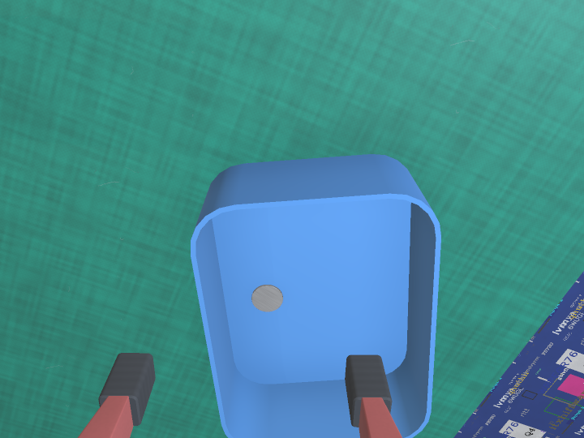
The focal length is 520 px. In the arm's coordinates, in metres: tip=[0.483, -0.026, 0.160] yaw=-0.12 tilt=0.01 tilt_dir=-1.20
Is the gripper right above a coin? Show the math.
Coin: at (267, 298)
Going straight down, the gripper lands at: (268, 156)
Gap right in the image: about -0.002 m
Gap up in the image: about -0.107 m
Image right, in the arm's axes = (cos(yaw), sin(yaw)) = (cos(-0.12), sin(-0.12)) = (0.993, -0.120)
Image up, in the arm's axes = (-sin(yaw), cos(yaw)) = (0.120, 0.993)
Move = gap right * image right + gap up * image up = -0.002 * (0.993, -0.120) + (-0.107) * (0.120, 0.993) = (-0.015, -0.106) m
New position = tip + move = (0.483, -0.026) + (-0.015, -0.106) = (0.468, -0.132) m
Distance to move = sqrt((-0.015)^2 + (-0.106)^2) = 0.107 m
Lined up (within 0.02 m)? 0.107 >= 0.02, so no
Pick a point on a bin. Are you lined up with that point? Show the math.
Bin: at (325, 288)
Going straight down, the gripper lands at: (268, 156)
Gap right in the image: about 0.041 m
Gap up in the image: about -0.100 m
Image right, in the arm's axes = (cos(yaw), sin(yaw)) = (cos(-0.12), sin(-0.12)) = (0.993, -0.120)
Image up, in the arm's axes = (-sin(yaw), cos(yaw)) = (0.120, 0.993)
Move = gap right * image right + gap up * image up = 0.041 * (0.993, -0.120) + (-0.100) * (0.120, 0.993) = (0.029, -0.104) m
New position = tip + move = (0.483, -0.026) + (0.029, -0.104) = (0.512, -0.130) m
Distance to move = sqrt(0.029^2 + (-0.104)^2) = 0.108 m
Lined up (within 0.02 m)? 0.108 >= 0.02, so no
